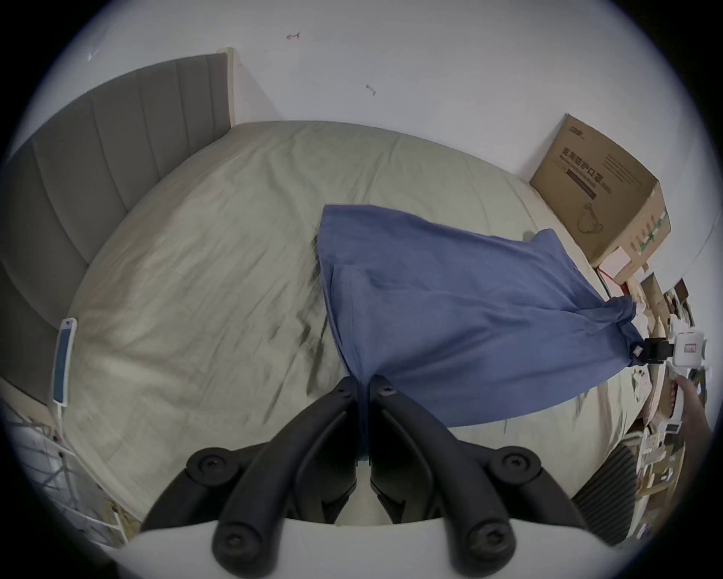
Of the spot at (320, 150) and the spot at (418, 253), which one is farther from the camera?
spot at (320, 150)

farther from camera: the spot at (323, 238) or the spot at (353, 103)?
spot at (353, 103)

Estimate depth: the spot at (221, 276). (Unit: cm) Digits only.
23.8

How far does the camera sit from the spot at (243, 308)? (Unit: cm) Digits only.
22.2

